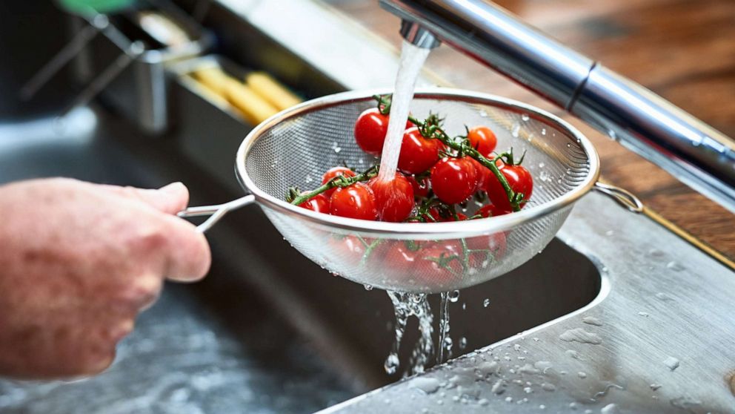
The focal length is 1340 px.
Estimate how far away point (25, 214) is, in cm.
62.2
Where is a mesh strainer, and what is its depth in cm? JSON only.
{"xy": [413, 244], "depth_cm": 70.5}
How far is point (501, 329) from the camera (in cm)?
90.0
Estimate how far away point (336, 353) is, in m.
0.997
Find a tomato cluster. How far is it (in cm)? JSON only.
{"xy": [424, 195], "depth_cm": 79.0}
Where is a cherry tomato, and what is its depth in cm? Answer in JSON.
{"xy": [373, 130], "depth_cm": 79.7}
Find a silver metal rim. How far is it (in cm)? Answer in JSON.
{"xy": [418, 227], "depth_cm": 67.9}
